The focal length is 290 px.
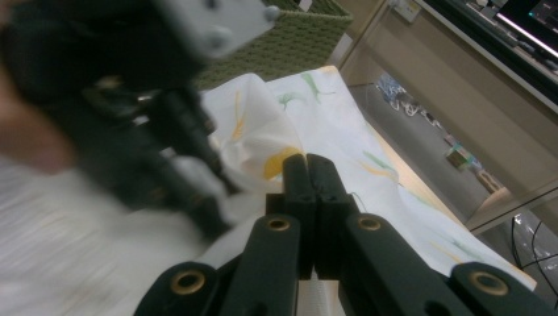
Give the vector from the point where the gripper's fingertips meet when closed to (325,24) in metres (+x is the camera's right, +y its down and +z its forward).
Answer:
(0.063, -0.211, 0.323)

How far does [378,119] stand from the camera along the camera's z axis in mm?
1993

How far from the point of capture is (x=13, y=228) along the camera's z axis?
0.196 m

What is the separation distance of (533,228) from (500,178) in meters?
0.688

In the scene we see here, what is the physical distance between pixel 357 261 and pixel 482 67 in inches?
63.30

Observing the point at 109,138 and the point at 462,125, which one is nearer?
the point at 109,138

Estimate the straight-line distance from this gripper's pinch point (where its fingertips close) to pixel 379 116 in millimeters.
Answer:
2065

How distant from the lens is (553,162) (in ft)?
4.142

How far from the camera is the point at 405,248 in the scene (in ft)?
0.199

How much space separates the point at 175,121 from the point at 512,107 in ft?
5.284

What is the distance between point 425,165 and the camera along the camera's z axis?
6.113 ft

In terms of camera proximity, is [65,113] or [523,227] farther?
[523,227]

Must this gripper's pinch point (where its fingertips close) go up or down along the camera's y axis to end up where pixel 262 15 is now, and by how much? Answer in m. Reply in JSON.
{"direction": "up", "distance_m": 0.061}

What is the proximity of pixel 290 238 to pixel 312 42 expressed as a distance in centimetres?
43.6

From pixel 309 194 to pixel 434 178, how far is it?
1.993 m

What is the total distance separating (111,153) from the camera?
107 mm

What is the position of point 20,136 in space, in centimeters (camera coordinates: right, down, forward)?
(-8.1, -0.7, 9.0)

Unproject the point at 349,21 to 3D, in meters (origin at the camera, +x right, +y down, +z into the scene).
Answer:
(0.117, -0.224, 0.468)

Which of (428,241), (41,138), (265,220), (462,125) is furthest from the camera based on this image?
(462,125)

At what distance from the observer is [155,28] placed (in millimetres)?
80

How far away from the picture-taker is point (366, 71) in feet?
6.317

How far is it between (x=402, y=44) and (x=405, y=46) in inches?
0.97

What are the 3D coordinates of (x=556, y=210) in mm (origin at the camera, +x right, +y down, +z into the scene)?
(1269, 238, 1302)

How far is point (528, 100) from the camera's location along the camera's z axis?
48.96 inches

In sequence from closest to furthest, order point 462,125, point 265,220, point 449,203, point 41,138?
point 265,220 < point 41,138 < point 462,125 < point 449,203

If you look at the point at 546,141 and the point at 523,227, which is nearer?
the point at 546,141

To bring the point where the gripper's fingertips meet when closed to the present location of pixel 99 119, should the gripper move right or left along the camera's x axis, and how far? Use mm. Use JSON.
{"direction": "left", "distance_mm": 72}
